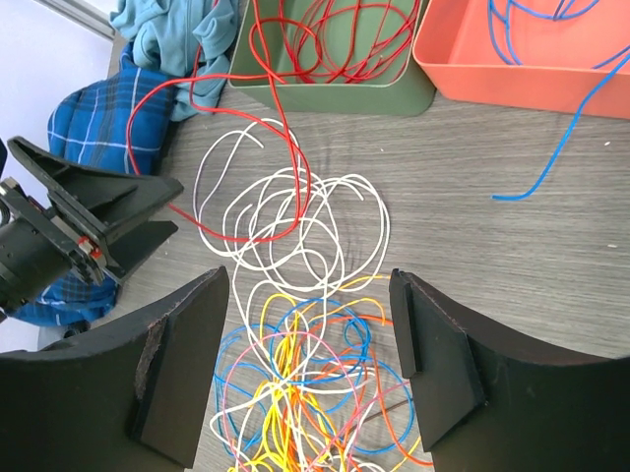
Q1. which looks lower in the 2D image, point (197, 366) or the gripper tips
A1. point (197, 366)

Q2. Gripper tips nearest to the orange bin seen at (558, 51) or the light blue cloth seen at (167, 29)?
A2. orange bin

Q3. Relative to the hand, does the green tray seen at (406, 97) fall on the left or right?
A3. right

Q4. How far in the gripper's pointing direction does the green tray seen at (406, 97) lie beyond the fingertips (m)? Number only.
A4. 0.176

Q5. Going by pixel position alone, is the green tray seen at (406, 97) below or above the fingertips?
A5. above

